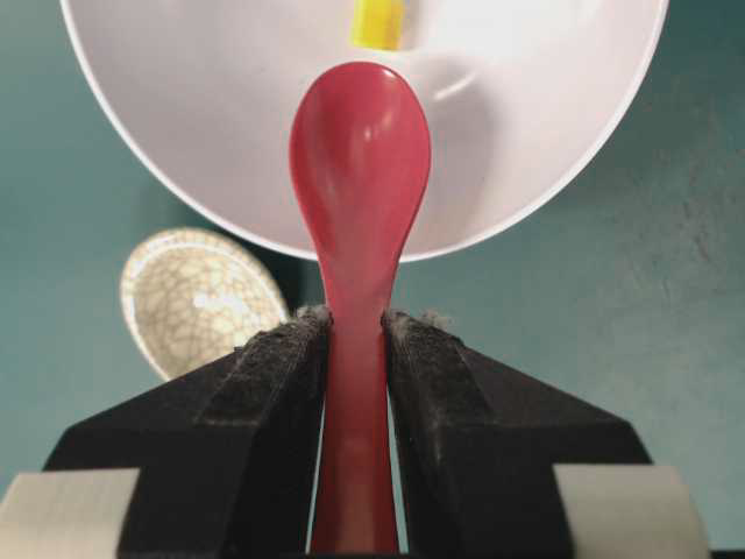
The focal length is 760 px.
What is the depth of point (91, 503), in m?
0.072
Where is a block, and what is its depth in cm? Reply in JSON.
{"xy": [378, 21], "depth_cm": 22.6}
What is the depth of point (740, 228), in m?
0.255
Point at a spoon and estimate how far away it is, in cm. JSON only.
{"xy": [361, 153], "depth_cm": 18.1}
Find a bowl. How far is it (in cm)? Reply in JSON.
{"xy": [210, 118], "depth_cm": 22.2}
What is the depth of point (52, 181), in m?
0.293
